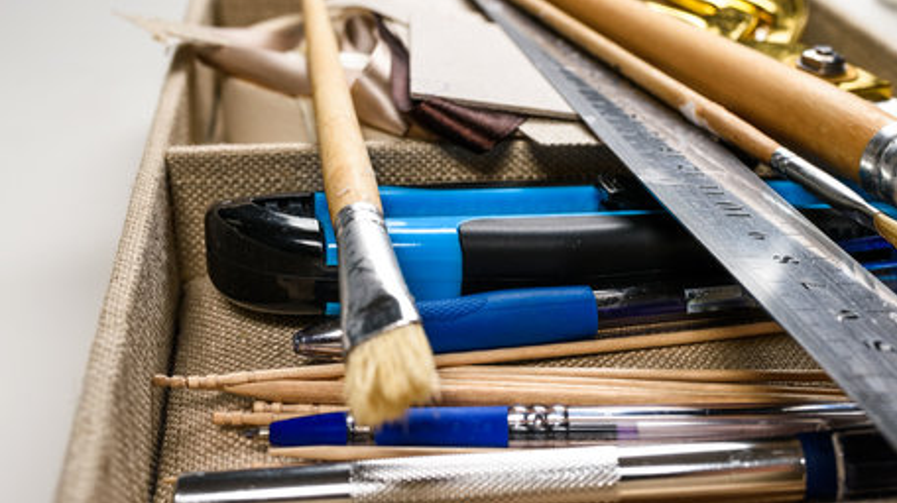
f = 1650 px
1. Can you tell if the blue pen at pixel <671, 303> is closer to the camera than the point at <382, 490>? Yes or no?
no
2. Can you tell if the knurled metal grip at pixel <484, 482> is closer to the camera than the bamboo skewer at pixel <524, 350>? Yes or no?
yes
3. Can you tell if the point at <842, 291> is closer to the camera than the point at <547, 75>? Yes or no?
yes
